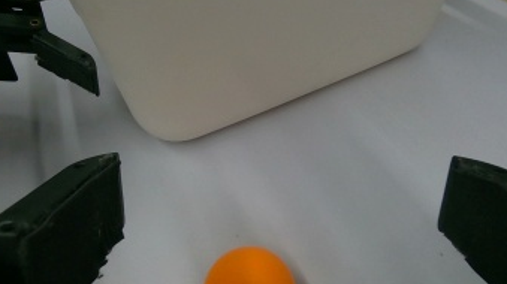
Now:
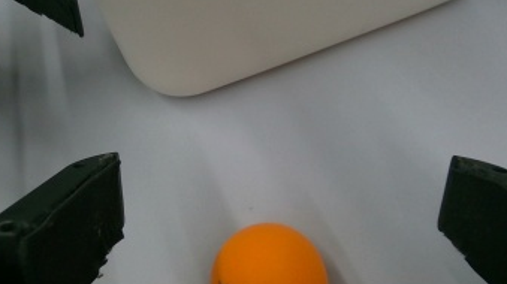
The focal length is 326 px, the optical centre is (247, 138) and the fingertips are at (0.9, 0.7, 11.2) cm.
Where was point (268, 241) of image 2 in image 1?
[247, 260]
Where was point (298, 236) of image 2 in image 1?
[274, 256]
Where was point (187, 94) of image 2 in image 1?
[185, 139]
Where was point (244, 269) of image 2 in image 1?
[228, 282]
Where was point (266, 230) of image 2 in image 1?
[247, 252]
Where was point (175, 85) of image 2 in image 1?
[174, 131]
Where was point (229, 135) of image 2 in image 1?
[221, 173]
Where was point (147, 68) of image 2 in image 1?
[149, 116]
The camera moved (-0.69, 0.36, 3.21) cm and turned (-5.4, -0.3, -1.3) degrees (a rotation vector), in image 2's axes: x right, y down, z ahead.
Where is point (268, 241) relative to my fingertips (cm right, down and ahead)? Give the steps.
Match in image 1: (247, 260)
Lens distortion: small
Without the rotation = (247, 260) rotated by (5.4, 0.3, 1.3) degrees = (246, 226)
Disparity in x = 246 - 268 = -22 px
Pixels from centre = 246 - 247 = -1 px
Depth = (focal length * move right - pixels from centre * move ahead) / disparity = (326 * (-0.69) - (-1) * 3.21) / (-22) = (-224.94 - (-3.21)) / (-22) = -221.73 / (-22) = 10.1 cm
Right of the camera = (x - centre x) * depth / focal length = (268 - 247) * 10.1 / 326 = 0.7 cm
Down from the camera = (y - centre y) * depth / focal length = (241 - 138) * 10.1 / 326 = 3.2 cm
Offset = (right, down, depth) - fingertips = (0.7, 3.2, 10.1) - (0.9, 0.7, 11.2) = (-0.2, 2.5, -1.1) cm
Between the fingers? no
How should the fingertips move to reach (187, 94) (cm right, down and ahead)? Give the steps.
Match in image 1: (185, 139)
Lens distortion: small, but there's too little parallax to triangulate reliably
Estimated depth ~ 18.3 cm
Right of the camera = (x - centre x) * depth / focal length = (187 - 247) * 18.3 / 326 = -3.4 cm
Down from the camera = (y - centre y) * depth / focal length = (94 - 138) * 18.3 / 326 = -2.5 cm
Offset = (right, down, depth) - fingertips = (-3.4, -2.5, 18.3) - (0.9, 0.7, 11.2) = (-4.3, -3.2, 7.1) cm
Between the fingers? no
